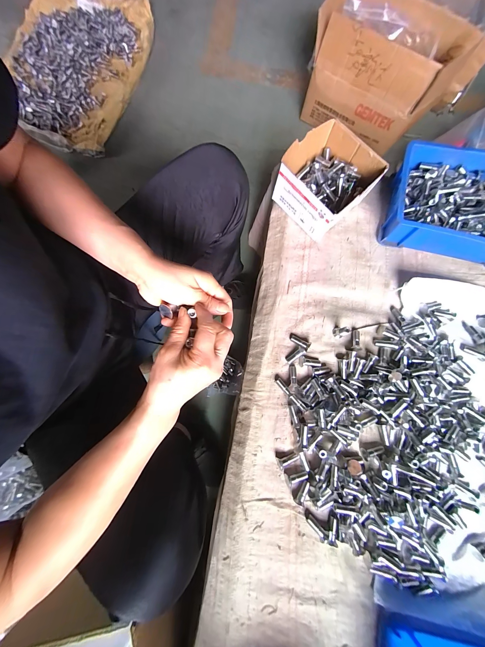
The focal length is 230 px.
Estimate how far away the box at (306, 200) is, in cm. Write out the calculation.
Endpoints: (359, 138), (285, 213)
Actual size ≈ 19.7 cm
Size in the image = √((359 - 285)² + (213 - 138)²) = 105 px
Depth = focal length · actual size / size in the image = 230 · 19.7 / 105 = 43.2 cm
